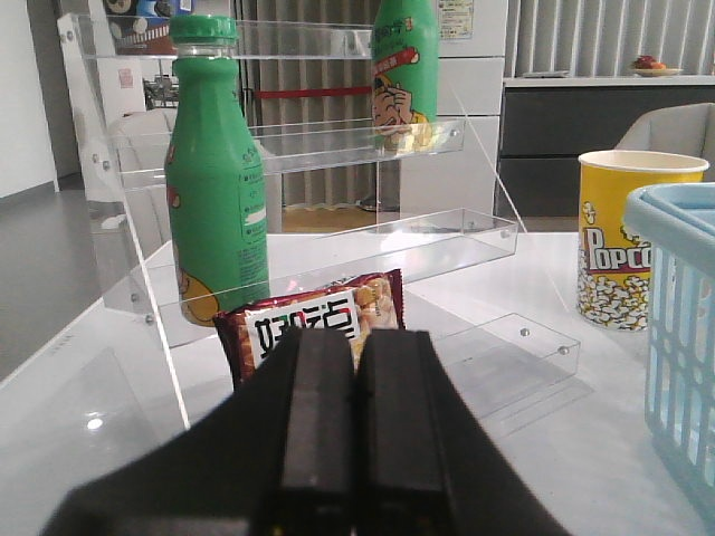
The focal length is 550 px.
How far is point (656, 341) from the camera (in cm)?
38.8
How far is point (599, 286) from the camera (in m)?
0.585
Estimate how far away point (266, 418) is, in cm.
8.2
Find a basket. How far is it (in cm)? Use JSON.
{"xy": [671, 214], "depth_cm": 33.2}
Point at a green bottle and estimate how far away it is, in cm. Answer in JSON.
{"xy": [215, 166], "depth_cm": 35.6}
